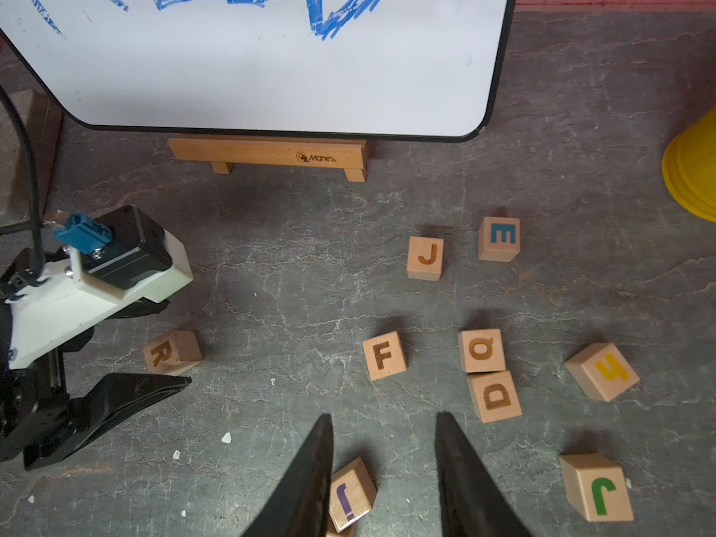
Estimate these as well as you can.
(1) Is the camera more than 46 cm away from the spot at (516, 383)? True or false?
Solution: False.
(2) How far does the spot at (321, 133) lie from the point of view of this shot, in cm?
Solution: Roughly 27.7 cm.
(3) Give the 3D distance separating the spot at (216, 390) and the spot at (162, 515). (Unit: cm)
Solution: Roughly 10.0 cm.
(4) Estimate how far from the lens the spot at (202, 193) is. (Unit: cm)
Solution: Roughly 35.2 cm.
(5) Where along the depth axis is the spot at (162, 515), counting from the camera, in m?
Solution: Roughly 0.277 m.
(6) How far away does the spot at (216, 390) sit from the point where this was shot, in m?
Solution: Roughly 0.294 m.
